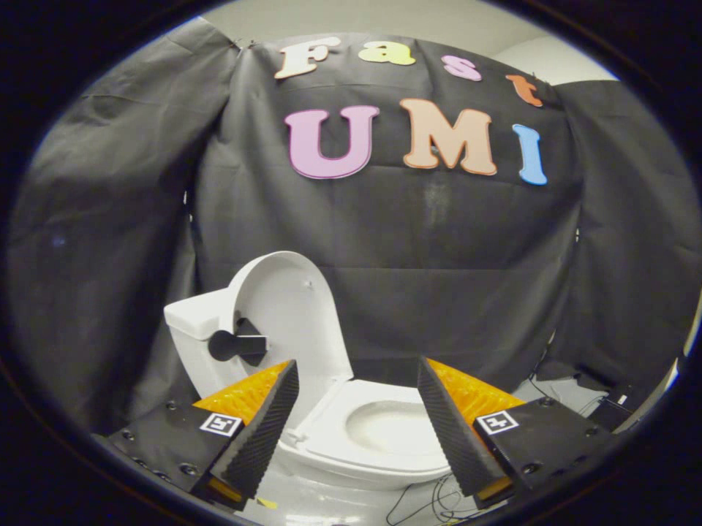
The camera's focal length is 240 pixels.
**Question:** Quick one: depth of the small square black-and-white marker tag seen at column 221, row 424?
(a) 59 millimeters (b) 13 millimeters (c) 28 millimeters
**Answer:** (a) 59 millimeters

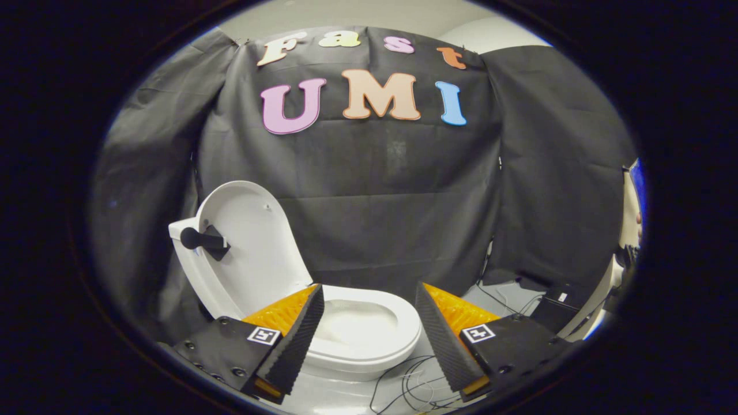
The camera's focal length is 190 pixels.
**Question:** Quick one: depth of the white toilet bowl seen at column 369, row 328?
(a) 242 millimeters (b) 443 millimeters
**Answer:** (b) 443 millimeters

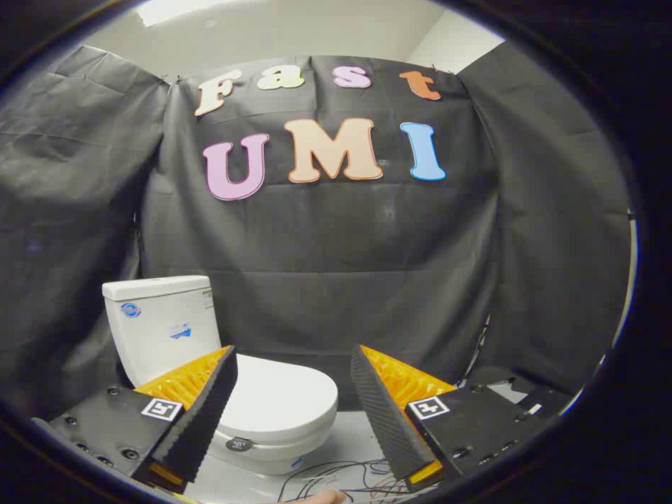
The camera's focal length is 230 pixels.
**Question:** Quick one: depth of the cistern seen at column 163, row 322?
(a) 334 millimeters (b) 940 millimeters (c) 471 millimeters (d) 665 millimeters
**Answer:** (c) 471 millimeters

